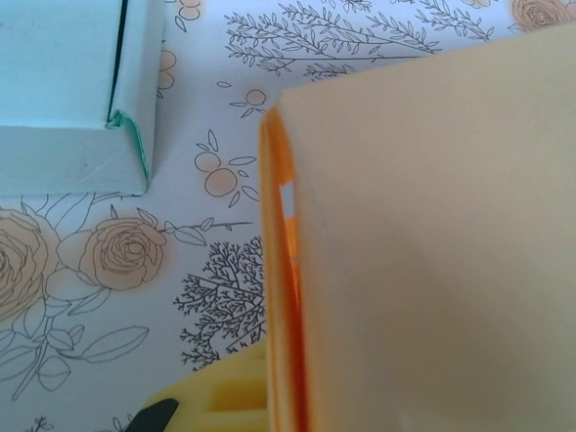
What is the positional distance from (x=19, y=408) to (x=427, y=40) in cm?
22.5

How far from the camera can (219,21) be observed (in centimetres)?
17.4

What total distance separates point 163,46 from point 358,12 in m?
0.098

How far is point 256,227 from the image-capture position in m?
0.146

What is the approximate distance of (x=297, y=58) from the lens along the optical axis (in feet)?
0.573

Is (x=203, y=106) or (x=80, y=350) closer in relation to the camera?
(x=80, y=350)

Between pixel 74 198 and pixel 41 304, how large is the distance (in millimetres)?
37

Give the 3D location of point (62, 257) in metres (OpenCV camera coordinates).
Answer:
(-0.077, 0.014, 0.131)

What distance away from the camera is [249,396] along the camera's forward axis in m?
0.071

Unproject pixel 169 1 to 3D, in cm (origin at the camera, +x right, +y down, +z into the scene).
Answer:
(-5.4, -9.7, 17.3)

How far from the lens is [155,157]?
14.8 centimetres

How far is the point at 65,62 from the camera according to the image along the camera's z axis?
107 mm

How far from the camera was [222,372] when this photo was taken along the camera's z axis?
0.236 ft

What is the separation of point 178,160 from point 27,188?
0.050 metres

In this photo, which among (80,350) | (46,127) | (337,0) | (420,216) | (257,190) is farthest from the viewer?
(337,0)

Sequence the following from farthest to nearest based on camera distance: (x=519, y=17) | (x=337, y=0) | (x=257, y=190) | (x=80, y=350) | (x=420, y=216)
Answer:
1. (x=519, y=17)
2. (x=337, y=0)
3. (x=257, y=190)
4. (x=80, y=350)
5. (x=420, y=216)

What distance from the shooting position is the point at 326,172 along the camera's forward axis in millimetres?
71

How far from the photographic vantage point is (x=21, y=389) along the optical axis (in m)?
0.117

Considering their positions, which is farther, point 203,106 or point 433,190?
point 203,106

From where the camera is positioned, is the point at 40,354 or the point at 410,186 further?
the point at 40,354

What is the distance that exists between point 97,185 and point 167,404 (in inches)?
3.71

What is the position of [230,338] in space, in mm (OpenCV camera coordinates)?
(-20, 42, 131)

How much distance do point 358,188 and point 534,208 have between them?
0.094 ft
